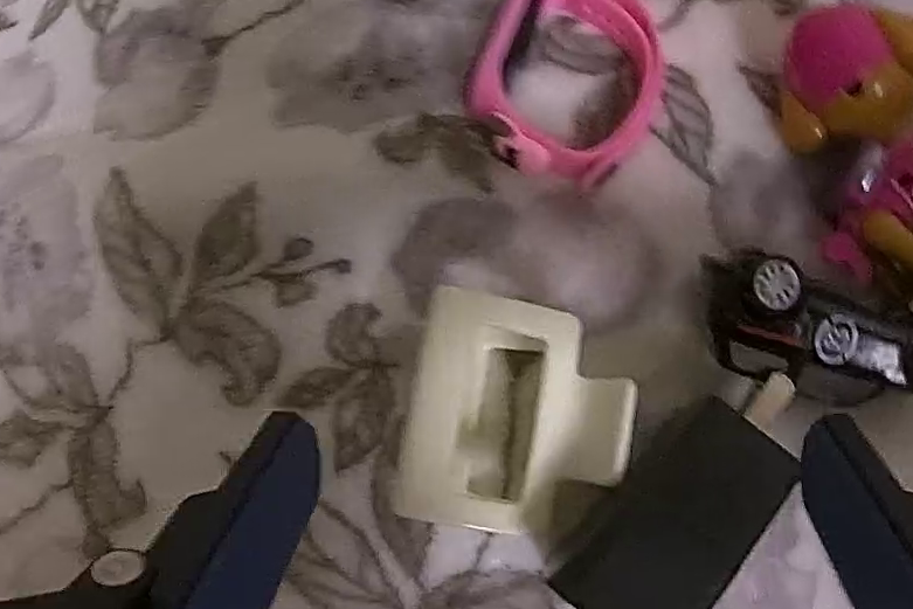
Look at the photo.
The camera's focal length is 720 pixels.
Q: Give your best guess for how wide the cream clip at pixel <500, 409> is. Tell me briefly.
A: The physical width of the cream clip at pixel <500, 409> comes out to 4.7 cm.
